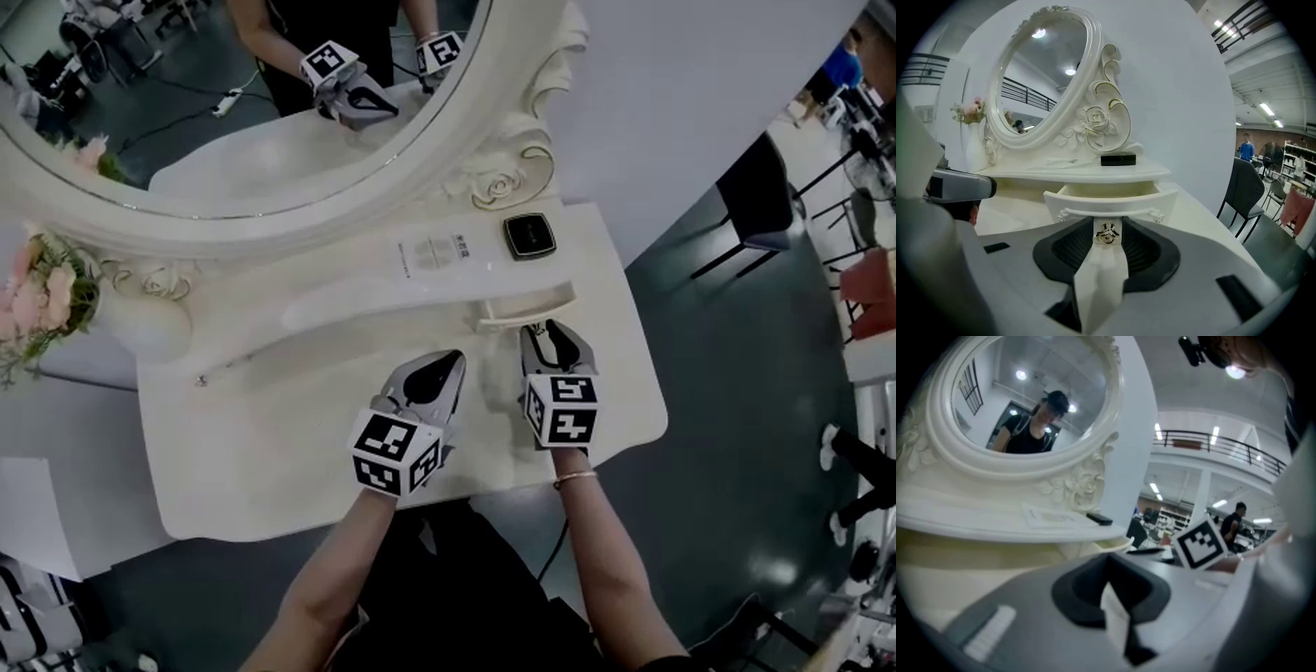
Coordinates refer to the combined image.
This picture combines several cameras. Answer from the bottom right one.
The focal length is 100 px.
Question: Find the distance between pixel x=1154, y=471 and the camera.
A) 5.8 feet B) 9.9 feet
Answer: B) 9.9 feet

Question: how far away is pixel x=1026, y=523 from the camera in this shot
A) 0.7 feet B) 0.4 feet
Answer: B) 0.4 feet

Question: For pixel x=1169, y=454 and pixel x=1123, y=438, which is farther from the camera?
A) pixel x=1169, y=454 B) pixel x=1123, y=438
Answer: A) pixel x=1169, y=454

Question: I need to know which is nearer the camera, pixel x=1169, y=421 or pixel x=1113, y=428.
A) pixel x=1113, y=428 B) pixel x=1169, y=421
Answer: A) pixel x=1113, y=428

